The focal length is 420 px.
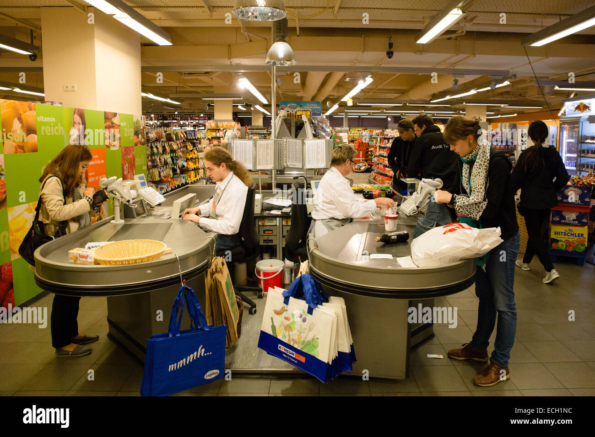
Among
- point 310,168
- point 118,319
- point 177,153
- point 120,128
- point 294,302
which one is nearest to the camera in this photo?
point 294,302

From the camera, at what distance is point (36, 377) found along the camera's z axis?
124 inches

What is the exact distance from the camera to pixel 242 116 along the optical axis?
32281 millimetres

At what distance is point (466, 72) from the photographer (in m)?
10.4

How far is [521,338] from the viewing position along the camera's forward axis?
386cm

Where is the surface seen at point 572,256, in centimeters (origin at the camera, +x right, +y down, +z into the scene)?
(405, 56, 617)

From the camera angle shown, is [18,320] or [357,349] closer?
[357,349]

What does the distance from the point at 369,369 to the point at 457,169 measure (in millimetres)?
1662

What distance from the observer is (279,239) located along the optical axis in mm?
5293

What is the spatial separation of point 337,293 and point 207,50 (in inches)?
327

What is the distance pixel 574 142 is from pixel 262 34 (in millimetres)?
7587

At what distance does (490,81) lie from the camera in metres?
12.1

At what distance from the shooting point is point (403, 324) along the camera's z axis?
2855 mm

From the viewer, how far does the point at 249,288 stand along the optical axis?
183 inches

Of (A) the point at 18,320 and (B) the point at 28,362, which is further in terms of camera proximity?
(A) the point at 18,320

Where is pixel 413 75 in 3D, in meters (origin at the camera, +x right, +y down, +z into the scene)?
(4.28, -5.28, 15.42)

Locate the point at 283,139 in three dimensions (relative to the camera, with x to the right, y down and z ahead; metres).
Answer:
(-0.17, -1.02, 5.40)

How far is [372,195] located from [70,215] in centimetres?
323

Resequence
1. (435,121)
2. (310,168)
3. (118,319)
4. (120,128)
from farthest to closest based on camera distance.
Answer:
(435,121) > (120,128) > (310,168) > (118,319)

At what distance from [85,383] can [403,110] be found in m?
23.0

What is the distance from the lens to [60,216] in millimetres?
3398

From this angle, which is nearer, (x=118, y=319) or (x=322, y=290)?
(x=322, y=290)

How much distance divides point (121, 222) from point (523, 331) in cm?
389
